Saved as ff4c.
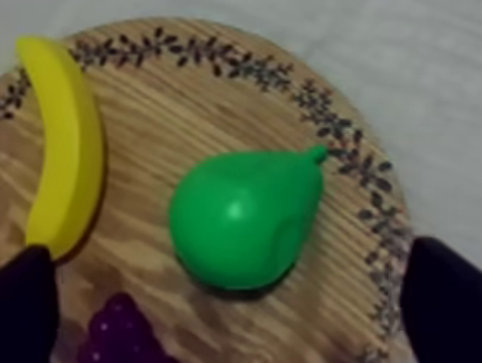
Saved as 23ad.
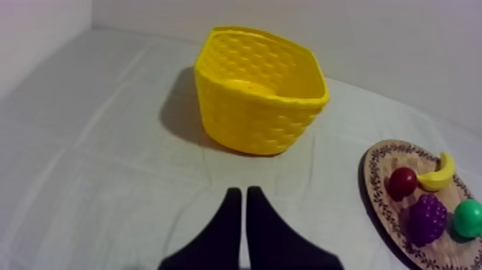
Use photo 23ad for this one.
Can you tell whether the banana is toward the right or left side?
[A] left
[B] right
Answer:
B
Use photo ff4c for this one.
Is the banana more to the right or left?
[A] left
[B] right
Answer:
A
